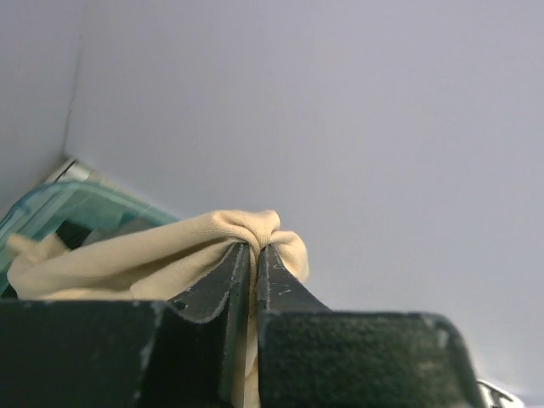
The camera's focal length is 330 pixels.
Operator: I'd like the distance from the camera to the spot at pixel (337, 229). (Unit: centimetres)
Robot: 54 cm
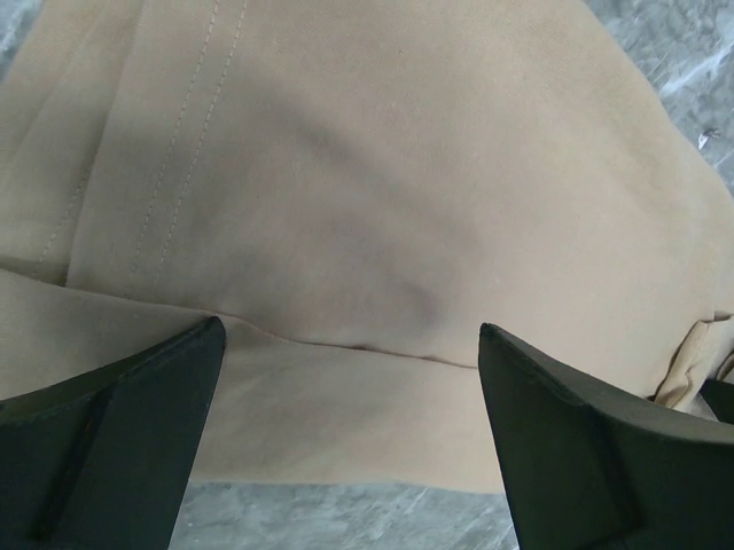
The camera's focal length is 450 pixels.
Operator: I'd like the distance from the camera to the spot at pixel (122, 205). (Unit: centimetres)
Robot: 12 cm
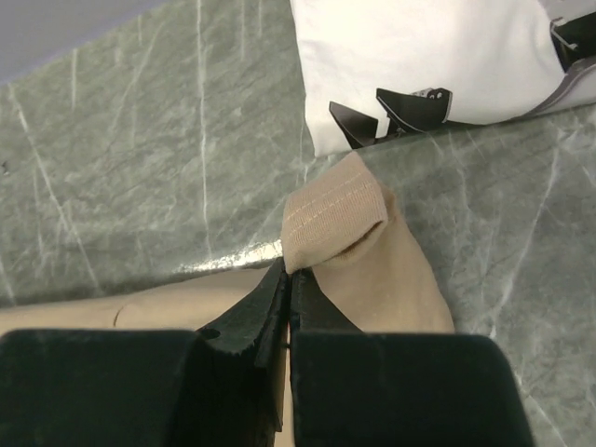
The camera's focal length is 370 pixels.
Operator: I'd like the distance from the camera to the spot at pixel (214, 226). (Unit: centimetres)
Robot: 34 cm
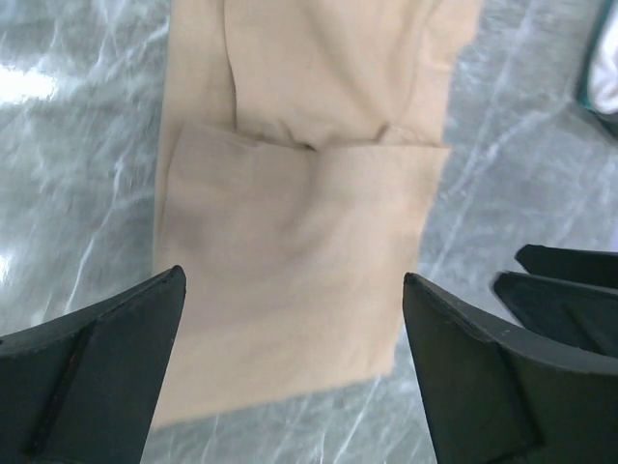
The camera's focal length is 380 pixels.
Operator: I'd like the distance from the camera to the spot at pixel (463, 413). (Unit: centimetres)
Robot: 9 cm
